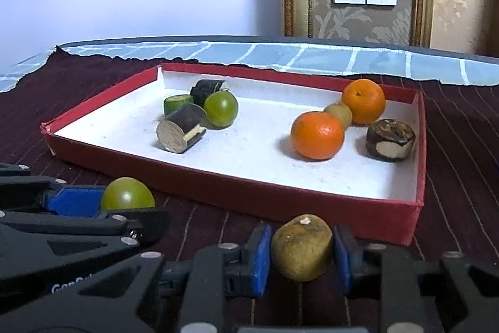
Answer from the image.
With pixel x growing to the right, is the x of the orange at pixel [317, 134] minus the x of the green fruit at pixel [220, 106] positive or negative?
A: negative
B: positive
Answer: B
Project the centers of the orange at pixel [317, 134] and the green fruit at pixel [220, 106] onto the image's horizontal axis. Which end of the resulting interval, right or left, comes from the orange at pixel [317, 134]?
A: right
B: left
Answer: A
